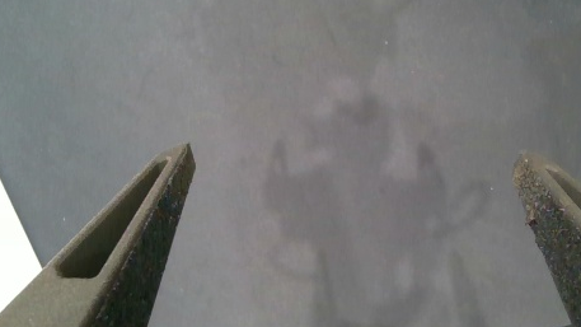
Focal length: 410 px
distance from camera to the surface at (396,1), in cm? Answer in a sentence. From where the picture was taken, the surface at (396,1) is about 28.6 centimeters away.
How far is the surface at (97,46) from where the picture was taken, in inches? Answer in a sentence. Measured from the camera, the surface at (97,46) is 12.4 inches away.
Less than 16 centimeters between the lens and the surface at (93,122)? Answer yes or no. No
